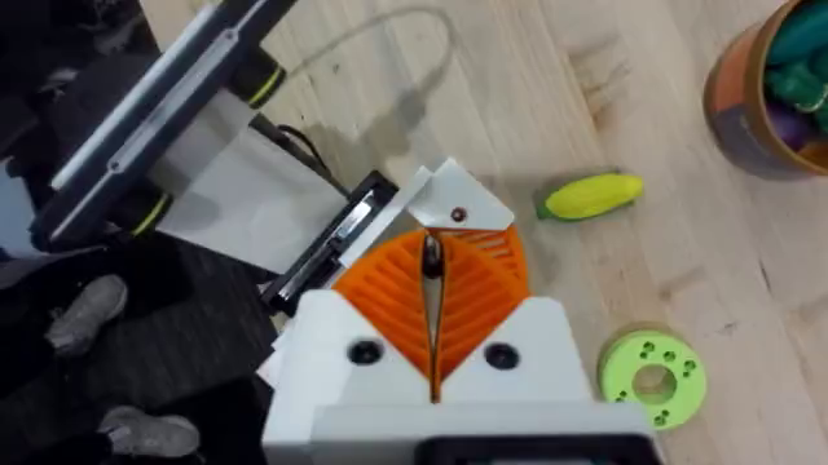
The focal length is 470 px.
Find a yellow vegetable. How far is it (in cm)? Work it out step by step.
Location: (591, 195)
Edges: (536, 210), (641, 182)
Size in the image = √((641 - 536)² + (210 - 182)²) = 109 px
True size ≈ 9.1 cm
Distance from the camera = focal length × true size / size in the image = 470 × 9.1 / 109 = 39.2 cm
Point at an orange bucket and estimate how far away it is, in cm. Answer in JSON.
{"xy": [776, 89], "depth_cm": 34.2}
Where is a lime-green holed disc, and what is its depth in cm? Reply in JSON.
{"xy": [652, 379], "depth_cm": 44.0}
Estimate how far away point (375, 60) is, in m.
0.45
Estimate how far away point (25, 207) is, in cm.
26.0
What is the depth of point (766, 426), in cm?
43.3
